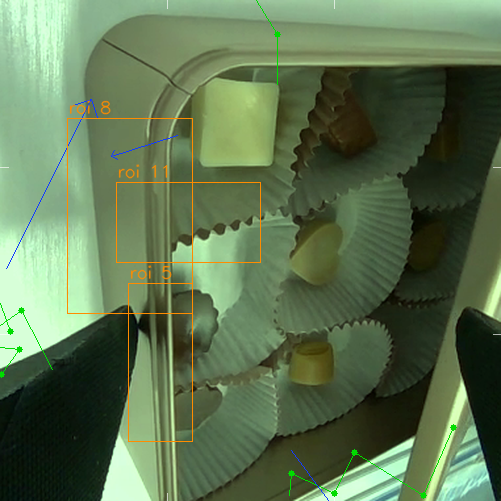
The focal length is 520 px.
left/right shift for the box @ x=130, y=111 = Left 4.0 cm.
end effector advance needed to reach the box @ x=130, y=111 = 2.7 cm.
